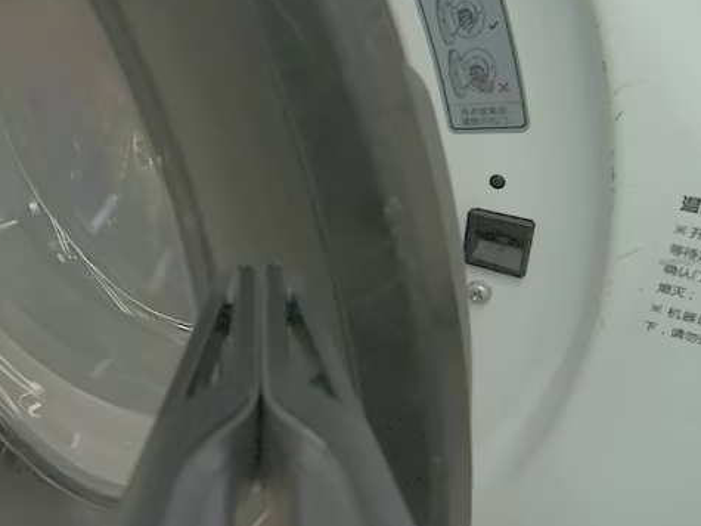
Distance of the point at 602,405 from the lens? Roughly is fine. Answer: 26 centimetres
Please tell me the depth of the point at 599,390 as seen from the camera. Roughly is fine. Answer: 26 centimetres
What's the distance between the point at 579,2 and the point at 599,390? Roughly is fine. Answer: 13 centimetres
how far between the point at 602,405 and the point at 534,197
Roughly is fine. Answer: 7 centimetres
ok so the point at 579,2 and the point at 523,229, which one is further away from the camera in this shot Answer: the point at 523,229
Checking: how far is the point at 579,99 from my camera right now? Roughly is fine. Answer: 22 centimetres
